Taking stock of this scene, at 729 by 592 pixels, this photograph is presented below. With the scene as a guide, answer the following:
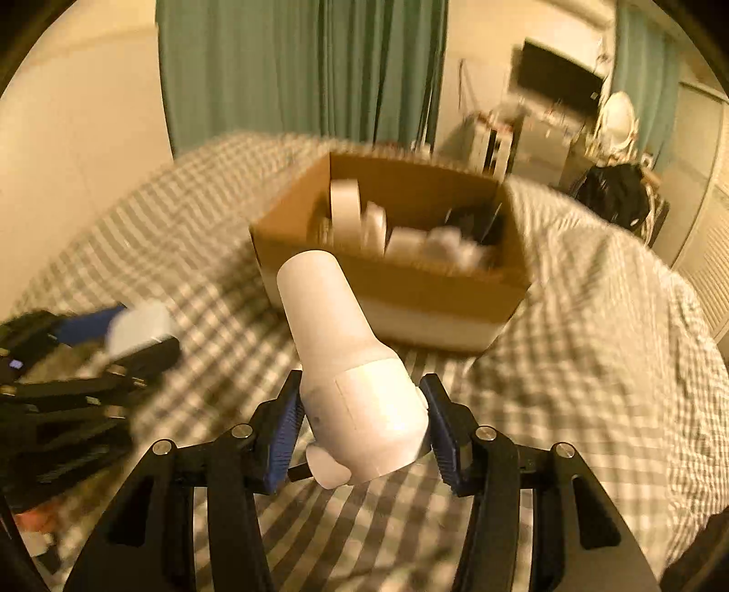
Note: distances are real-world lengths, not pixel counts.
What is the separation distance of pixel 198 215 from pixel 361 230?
0.21m

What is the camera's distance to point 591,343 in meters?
0.19

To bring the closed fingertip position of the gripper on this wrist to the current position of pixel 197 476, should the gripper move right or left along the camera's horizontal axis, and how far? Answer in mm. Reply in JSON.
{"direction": "left", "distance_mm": 50}

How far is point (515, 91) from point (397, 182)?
6.897ft

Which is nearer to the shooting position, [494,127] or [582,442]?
[582,442]

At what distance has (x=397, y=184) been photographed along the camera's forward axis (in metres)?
0.33

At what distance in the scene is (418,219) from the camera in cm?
35.4

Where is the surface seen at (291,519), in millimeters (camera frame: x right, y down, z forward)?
(-43, 127, 128)

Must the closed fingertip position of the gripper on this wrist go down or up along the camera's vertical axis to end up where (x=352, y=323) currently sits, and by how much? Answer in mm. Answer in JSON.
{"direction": "up", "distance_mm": 30}

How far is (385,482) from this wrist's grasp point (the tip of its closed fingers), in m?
0.07

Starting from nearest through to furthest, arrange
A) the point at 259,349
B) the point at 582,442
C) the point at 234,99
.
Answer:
the point at 582,442
the point at 259,349
the point at 234,99

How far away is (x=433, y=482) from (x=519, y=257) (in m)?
0.19

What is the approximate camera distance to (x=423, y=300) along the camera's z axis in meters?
0.21

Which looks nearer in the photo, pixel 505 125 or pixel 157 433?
pixel 157 433

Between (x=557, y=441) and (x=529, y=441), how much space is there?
1.9 cm

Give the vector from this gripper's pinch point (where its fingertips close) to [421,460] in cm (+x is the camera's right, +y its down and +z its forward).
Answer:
(3.3, 5.6, 1.9)

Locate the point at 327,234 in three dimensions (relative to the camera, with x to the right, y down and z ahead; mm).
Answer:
(-41, -81, 310)

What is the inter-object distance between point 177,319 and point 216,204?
202 millimetres

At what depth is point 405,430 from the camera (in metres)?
0.09

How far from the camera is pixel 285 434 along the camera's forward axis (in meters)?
0.08

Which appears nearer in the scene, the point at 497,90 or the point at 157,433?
the point at 157,433

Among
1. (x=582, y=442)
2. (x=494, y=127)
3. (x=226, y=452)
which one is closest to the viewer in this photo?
(x=226, y=452)

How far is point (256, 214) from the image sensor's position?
14.14 inches

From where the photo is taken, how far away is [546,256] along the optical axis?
1.042 ft

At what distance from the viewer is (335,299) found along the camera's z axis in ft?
0.39

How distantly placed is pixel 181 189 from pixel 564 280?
51.1cm

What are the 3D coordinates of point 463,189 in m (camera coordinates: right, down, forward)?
(0.122, -0.142, 0.308)
